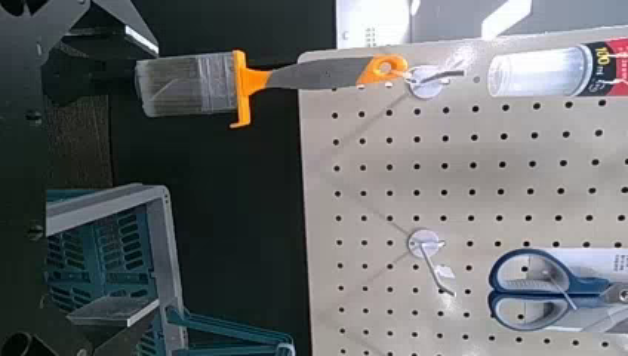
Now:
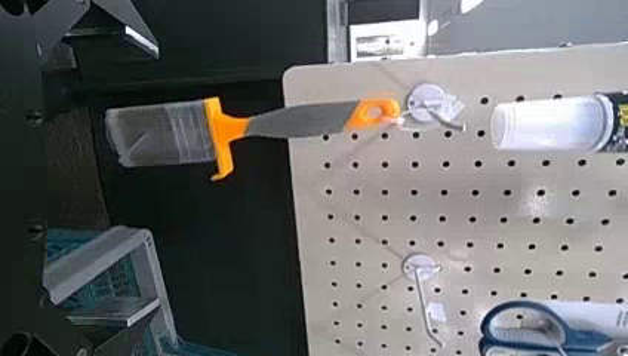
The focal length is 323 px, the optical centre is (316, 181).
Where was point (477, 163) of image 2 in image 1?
[473, 137]
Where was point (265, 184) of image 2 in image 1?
[274, 166]
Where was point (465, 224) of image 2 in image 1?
[466, 197]
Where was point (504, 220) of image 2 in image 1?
[501, 191]
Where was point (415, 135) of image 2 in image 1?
[416, 112]
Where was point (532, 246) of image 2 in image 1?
[529, 217]
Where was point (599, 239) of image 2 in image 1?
[589, 209]
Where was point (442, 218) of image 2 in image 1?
[443, 192]
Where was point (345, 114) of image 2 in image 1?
[360, 68]
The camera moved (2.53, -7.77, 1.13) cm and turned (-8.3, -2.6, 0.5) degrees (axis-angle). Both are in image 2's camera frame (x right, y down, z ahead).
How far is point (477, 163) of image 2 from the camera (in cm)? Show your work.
Same point in image 1: (473, 137)
Lens distortion: small
With the camera's turn undone = (473, 137) rotated by (8.3, 2.6, -0.5) degrees = (496, 85)
Disparity in y = 85 - 163 = -78 px
Pixels from centre = 85 - 181 = -96 px
Depth = (focal length · move down - pixels from centre · move ahead) / disparity = (323 · (-7.77) - (-96) · 1.13) / (-78) = (-2509.71 - (-108.48)) / (-78) = -2401.23 / (-78) = 30.8 cm
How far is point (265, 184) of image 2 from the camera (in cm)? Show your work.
Same point in image 1: (274, 166)
Lens distortion: small
With the camera's turn undone = (274, 166) rotated by (8.3, 2.6, -0.5) degrees = (288, 119)
Disparity in y = 119 - 184 = -65 px
Pixels from centre = 119 - 181 = -62 px
Depth = (focal length · move down - pixels from centre · move ahead) / disparity = (323 · (-7.77) - (-62) · 1.13) / (-65) = (-2509.71 - (-70.06)) / (-65) = -2439.65 / (-65) = 37.5 cm
